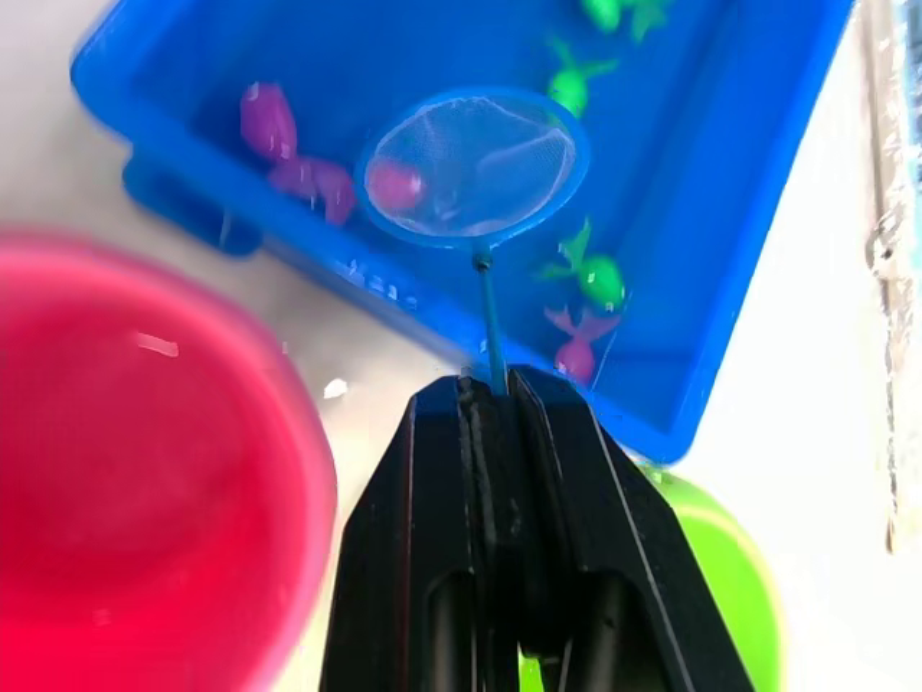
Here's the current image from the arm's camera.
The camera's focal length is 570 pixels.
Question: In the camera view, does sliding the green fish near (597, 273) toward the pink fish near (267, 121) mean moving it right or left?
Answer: Left.

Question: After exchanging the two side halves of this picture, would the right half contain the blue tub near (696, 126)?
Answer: No.

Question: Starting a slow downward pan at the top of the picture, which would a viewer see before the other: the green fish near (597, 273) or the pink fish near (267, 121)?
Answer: The pink fish.

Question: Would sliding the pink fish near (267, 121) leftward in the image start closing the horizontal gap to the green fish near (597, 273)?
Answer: No.

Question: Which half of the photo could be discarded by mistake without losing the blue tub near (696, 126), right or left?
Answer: Left.

